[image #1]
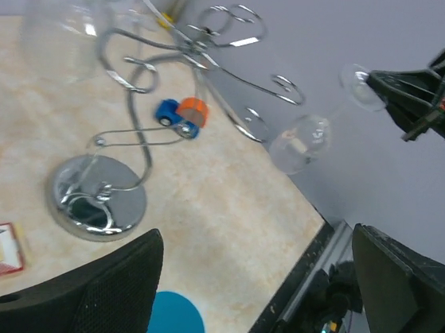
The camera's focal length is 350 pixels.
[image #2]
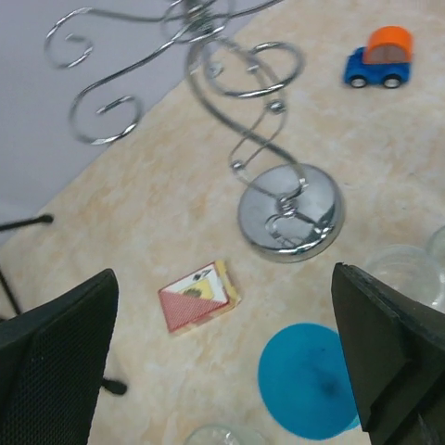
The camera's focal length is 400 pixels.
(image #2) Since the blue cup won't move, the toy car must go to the left in the image to meet it.
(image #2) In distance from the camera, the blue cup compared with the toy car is closer.
